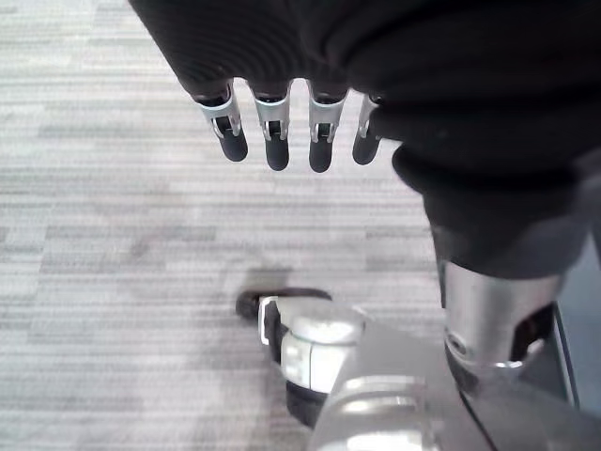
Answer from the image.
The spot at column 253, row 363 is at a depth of 0.564 meters.
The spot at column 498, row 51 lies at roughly 0.048 meters from the camera.
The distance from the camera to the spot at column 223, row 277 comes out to 0.602 meters.
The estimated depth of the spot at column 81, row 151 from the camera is 0.660 meters.
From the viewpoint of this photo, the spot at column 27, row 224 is 0.613 meters away.
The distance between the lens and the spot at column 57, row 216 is 0.620 meters.
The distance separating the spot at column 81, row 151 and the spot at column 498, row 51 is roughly 0.845 meters.
